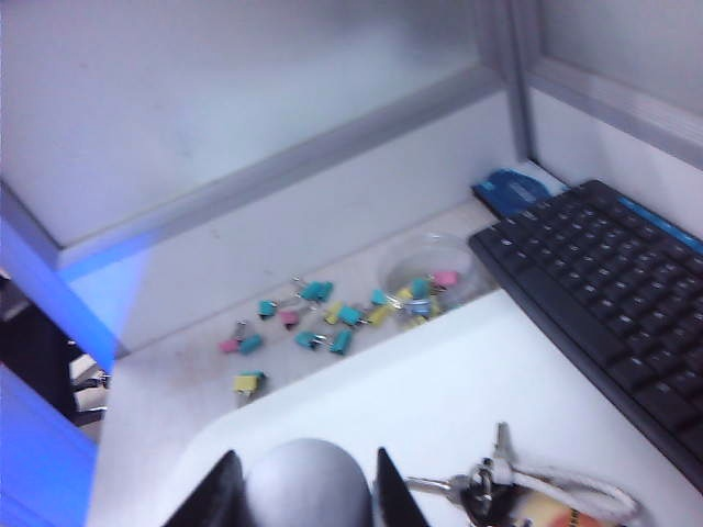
The black keyboard near (599, 269) — how far ahead of the fingertips along the approach axis, in millimeters? Number only.
281

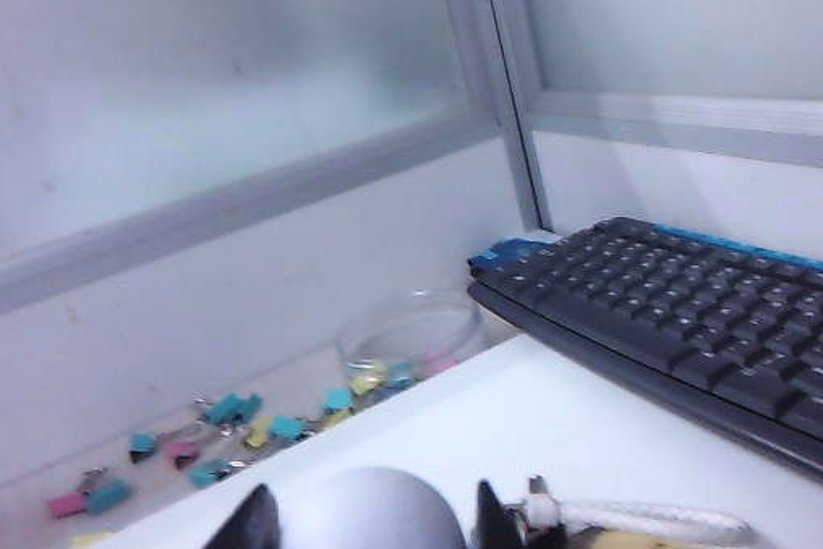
The black keyboard near (822, 363) — how far ahead of the fingertips along the approach axis, in millimeters? Number only.
178

